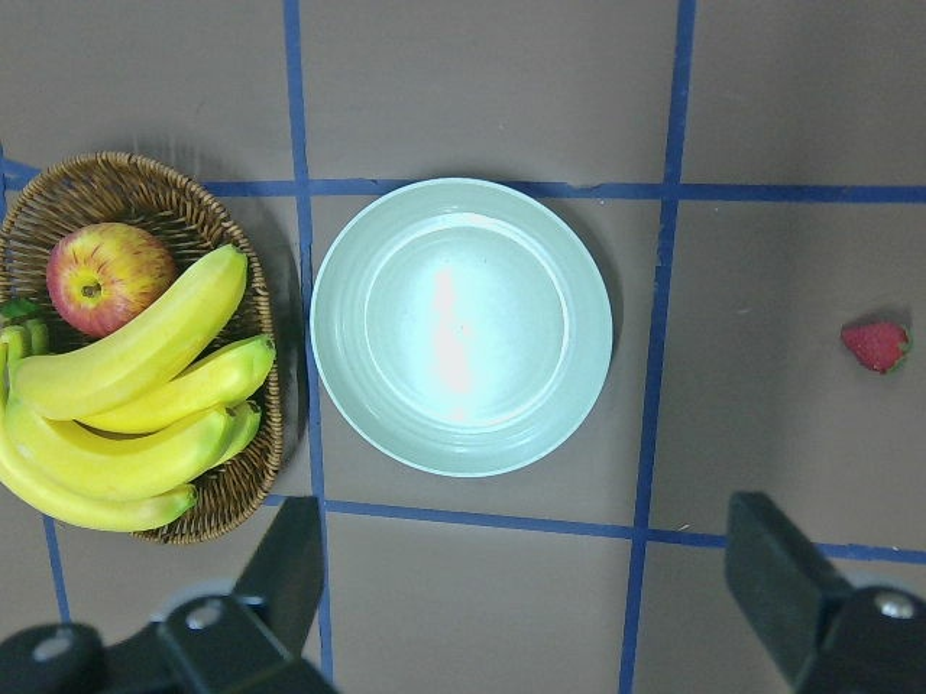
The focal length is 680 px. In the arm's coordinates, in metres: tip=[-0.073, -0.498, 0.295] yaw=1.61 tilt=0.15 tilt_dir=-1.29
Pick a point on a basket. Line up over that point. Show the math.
Basket: at (104, 187)
Where the gripper would land: (566, 299)
Gap right in the picture ≈ -0.305 m
Gap up in the picture ≈ 0.075 m
Picture right, in the arm's axes = (cos(yaw), sin(yaw)) = (cos(1.61), sin(1.61)) = (-0.039, 0.999)
Picture up, in the arm's axes = (-sin(yaw), cos(yaw)) = (-0.999, -0.039)
Move = gap right × picture right + gap up × picture up = -0.305 × (-0.039, 0.999) + 0.075 × (-0.999, -0.039) = (-0.063, -0.308) m
New position = tip + move = (-0.073, -0.498) + (-0.063, -0.308) = (-0.136, -0.806) m
Distance to move = √((-0.063)² + (-0.308)²) = 0.314 m
Already lined up (within 0.02 m)? 0.314 ≥ 0.02, so no
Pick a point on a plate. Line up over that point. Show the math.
Plate: at (460, 310)
Where the gripper would land: (566, 299)
Gap right in the picture ≈ -0.069 m
Gap up in the picture ≈ -0.009 m
Picture right, in the arm's axes = (cos(yaw), sin(yaw)) = (cos(1.61), sin(1.61)) = (-0.039, 0.999)
Picture up, in the arm's axes = (-sin(yaw), cos(yaw)) = (-0.999, -0.039)
Move = gap right × picture right + gap up × picture up = -0.069 × (-0.039, 0.999) + (-0.009) × (-0.999, -0.039) = (0.012, -0.069) m
New position = tip + move = (-0.073, -0.498) + (0.012, -0.069) = (-0.061, -0.567) m
Distance to move = √(0.012² + (-0.069)²) = 0.070 m
Already lined up (within 0.02 m)? 0.070 ≥ 0.02, so no
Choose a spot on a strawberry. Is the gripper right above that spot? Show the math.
Strawberry: at (878, 346)
Where the gripper would land: (566, 299)
Gap right in the picture ≈ 0.183 m
Gap up in the picture ≈ -0.023 m
Picture right, in the arm's axes = (cos(yaw), sin(yaw)) = (cos(1.61), sin(1.61)) = (-0.039, 0.999)
Picture up, in the arm's axes = (-sin(yaw), cos(yaw)) = (-0.999, -0.039)
Move = gap right × picture right + gap up × picture up = 0.183 × (-0.039, 0.999) + (-0.023) × (-0.999, -0.039) = (0.016, 0.184) m
New position = tip + move = (-0.073, -0.498) + (0.016, 0.184) = (-0.057, -0.314) m
Distance to move = √(0.016² + 0.184²) = 0.185 m
Lined up (within 0.02 m)? 0.185 ≥ 0.02, so no
